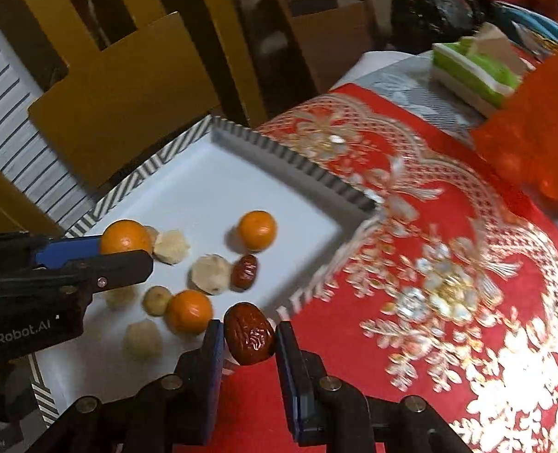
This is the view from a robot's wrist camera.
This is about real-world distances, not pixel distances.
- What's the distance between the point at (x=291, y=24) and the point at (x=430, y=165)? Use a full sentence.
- A straight line from the point at (x=291, y=24) to the point at (x=430, y=165) would be 54.9 cm long.
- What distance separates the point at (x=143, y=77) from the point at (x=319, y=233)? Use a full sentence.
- Measured in 3D, the distance from the point at (x=143, y=77) to the point at (x=319, y=233) is 53.9 cm.
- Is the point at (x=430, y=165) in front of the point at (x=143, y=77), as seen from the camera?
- yes
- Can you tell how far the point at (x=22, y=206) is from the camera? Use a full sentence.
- The point at (x=22, y=206) lies at roughly 47.1 cm from the camera.
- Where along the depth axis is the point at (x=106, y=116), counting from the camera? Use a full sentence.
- The distance from the camera to the point at (x=106, y=116) is 49.8 cm.
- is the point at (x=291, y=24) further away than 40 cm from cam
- yes
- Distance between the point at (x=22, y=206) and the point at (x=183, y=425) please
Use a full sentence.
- A string stretched from the point at (x=22, y=206) to the point at (x=183, y=425) would measure 72.9 cm.
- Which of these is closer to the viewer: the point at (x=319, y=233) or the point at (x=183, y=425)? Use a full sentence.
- When the point at (x=319, y=233) and the point at (x=183, y=425) are compared by distance to the camera, the closer is the point at (x=183, y=425).
